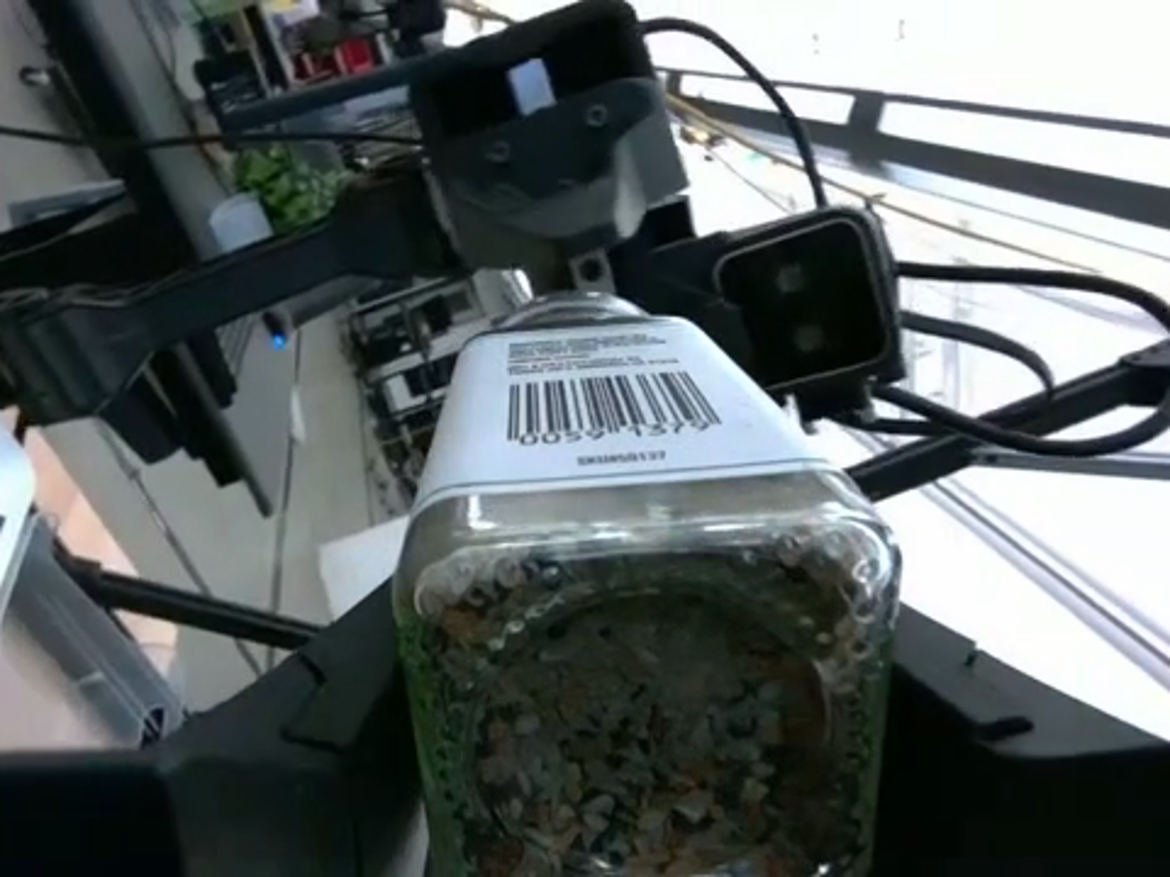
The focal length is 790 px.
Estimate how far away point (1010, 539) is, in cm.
263.9
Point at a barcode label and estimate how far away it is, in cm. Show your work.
Position in the image: (652, 403)
Edges: (509, 414), (708, 399)
Size in the image = sqrt((708 - 509)^2 + (414 - 399)^2) = 200 px
Actual size: about 2.3 cm
Distance = focal length * actual size / size in the image = 790 * 2.3 / 200 = 9.1 cm
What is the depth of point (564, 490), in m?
0.07
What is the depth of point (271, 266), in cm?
53.9
